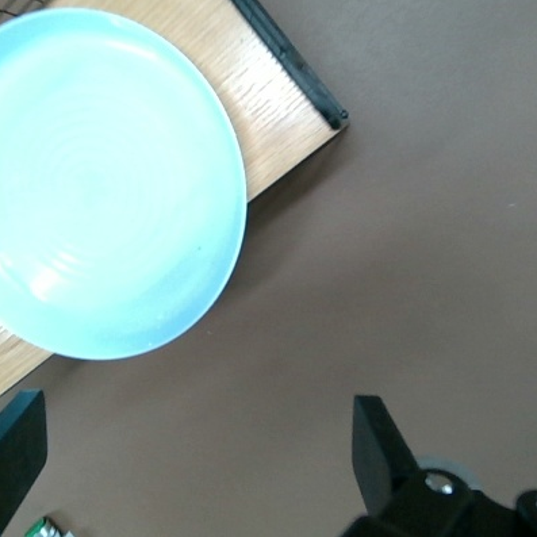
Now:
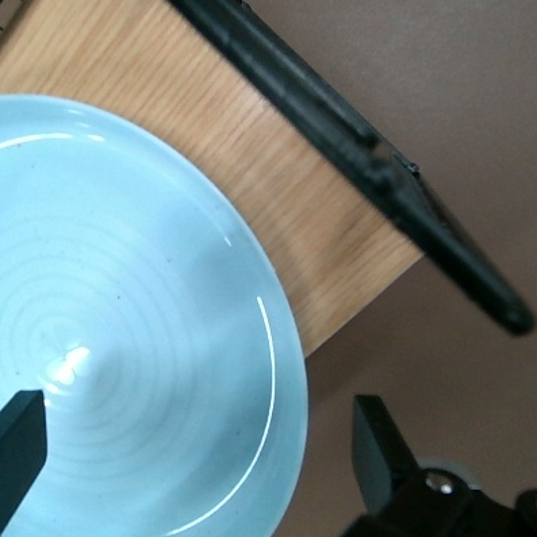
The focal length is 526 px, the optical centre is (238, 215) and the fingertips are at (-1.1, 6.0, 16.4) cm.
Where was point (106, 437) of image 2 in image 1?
[110, 246]
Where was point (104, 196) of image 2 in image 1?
[132, 84]
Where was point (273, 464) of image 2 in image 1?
[220, 265]
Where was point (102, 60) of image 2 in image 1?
out of view
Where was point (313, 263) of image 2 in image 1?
[259, 140]
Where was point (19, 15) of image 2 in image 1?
out of view
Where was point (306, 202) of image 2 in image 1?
[259, 102]
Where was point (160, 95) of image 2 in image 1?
[176, 24]
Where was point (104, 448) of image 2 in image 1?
[108, 253]
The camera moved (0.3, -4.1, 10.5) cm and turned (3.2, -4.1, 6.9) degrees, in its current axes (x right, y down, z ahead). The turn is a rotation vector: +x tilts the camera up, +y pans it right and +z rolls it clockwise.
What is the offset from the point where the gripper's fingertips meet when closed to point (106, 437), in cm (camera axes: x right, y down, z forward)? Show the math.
In image 1: (110, 246)
Lens distortion: small
Corrected for the turn = (110, 246) rotated by (-3.2, 4.1, -6.9) degrees = (155, 288)
Parallax in y = 288 − 437 = -149 px
Pixels from centre = 288 − 215 = 73 px
Depth = (focal length × move down − pixels from centre × move ahead) ÷ parallax = (526 × (-4.1) − 73 × 10.5) ÷ (-149) = (-2156.6 − 766.5) ÷ (-149) = -2923.1 ÷ (-149) = 19.6 cm
Right of the camera = (x − centre x) × depth ÷ focal length = (106 − 238) × 19.6 ÷ 526 = -4.9 cm
Down from the camera = (y − centre y) × depth ÷ focal length = (437 − 215) × 19.6 ÷ 526 = 8.3 cm
From the fingertips = (right, down, depth) − fingertips = (-4.9, 8.3, 19.6) − (-1.1, 6.0, 16.4) = (-3.8, 2.3, 3.2) cm
Would the fingertips close on that exact spot? no
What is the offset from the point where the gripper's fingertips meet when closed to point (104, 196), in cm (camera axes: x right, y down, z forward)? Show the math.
In image 1: (132, 84)
Lens distortion: small
Corrected for the turn = (132, 84) rotated by (-3.2, 4.1, -6.9) degrees = (159, 127)
Parallax in y = 127 − 196 = -69 px
Pixels from centre = 127 − 215 = -88 px
Depth = (focal length × move down − pixels from centre × move ahead) ÷ parallax = (526 × (-4.1) − (-88) × 10.5) ÷ (-69) = (-2156.6 − (-924)) ÷ (-69) = -1232.6 ÷ (-69) = 17.9 cm
Right of the camera = (x − centre x) × depth ÷ focal length = (104 − 238) × 17.9 ÷ 526 = -4.6 cm
Down from the camera = (y − centre y) × depth ÷ focal length = (196 − 215) × 17.9 ÷ 526 = -0.6 cm
From the fingertips = (right, down, depth) − fingertips = (-4.6, -0.6, 17.9) − (-1.1, 6.0, 16.4) = (-3.5, -6.6, 1.5) cm
Would the fingertips close on that exact spot? no
